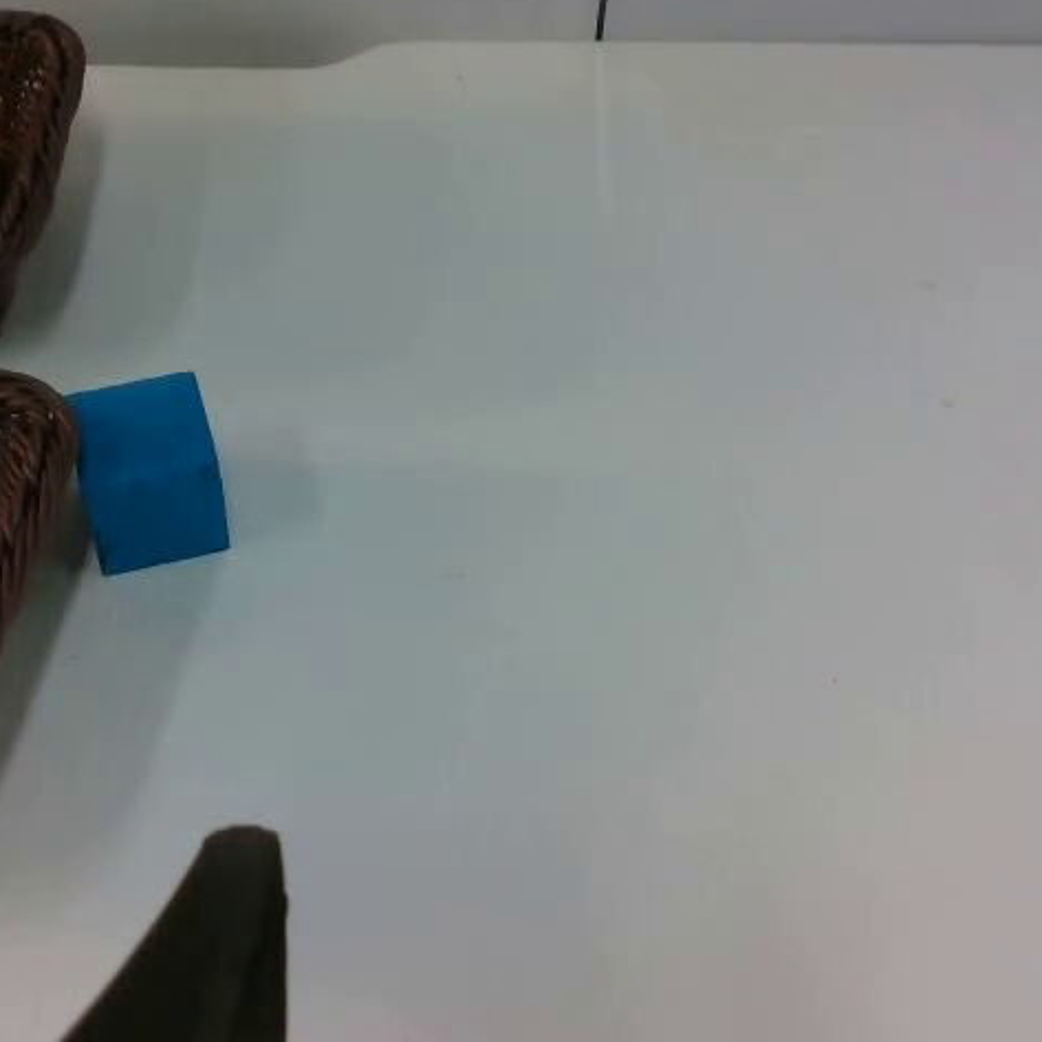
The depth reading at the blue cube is 47 centimetres.
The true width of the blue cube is 5 centimetres.
